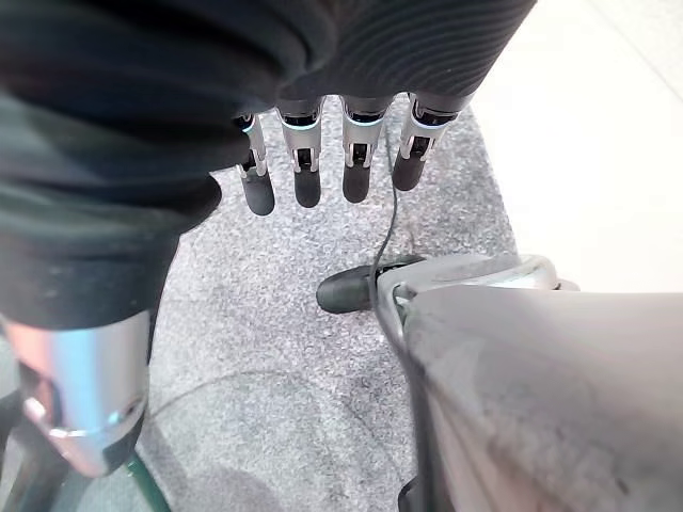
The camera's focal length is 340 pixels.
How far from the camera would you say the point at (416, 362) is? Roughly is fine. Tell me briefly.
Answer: Measured from the camera, the point at (416, 362) is 0.14 metres away.
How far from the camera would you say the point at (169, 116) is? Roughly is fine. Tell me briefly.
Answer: Measured from the camera, the point at (169, 116) is 0.05 metres away.
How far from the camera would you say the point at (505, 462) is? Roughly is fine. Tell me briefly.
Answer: Measured from the camera, the point at (505, 462) is 0.11 metres away.
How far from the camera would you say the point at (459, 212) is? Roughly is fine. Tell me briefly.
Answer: Measured from the camera, the point at (459, 212) is 0.58 metres away.
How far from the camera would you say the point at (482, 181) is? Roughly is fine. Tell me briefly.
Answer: Measured from the camera, the point at (482, 181) is 0.58 metres away.
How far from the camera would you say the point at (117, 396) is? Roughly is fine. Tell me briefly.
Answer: Measured from the camera, the point at (117, 396) is 0.06 metres away.
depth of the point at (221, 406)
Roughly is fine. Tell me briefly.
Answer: The camera is separated from the point at (221, 406) by 0.60 metres.
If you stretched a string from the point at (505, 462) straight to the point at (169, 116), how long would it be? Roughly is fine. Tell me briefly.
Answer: From the point at (505, 462) to the point at (169, 116) it is 0.14 metres.
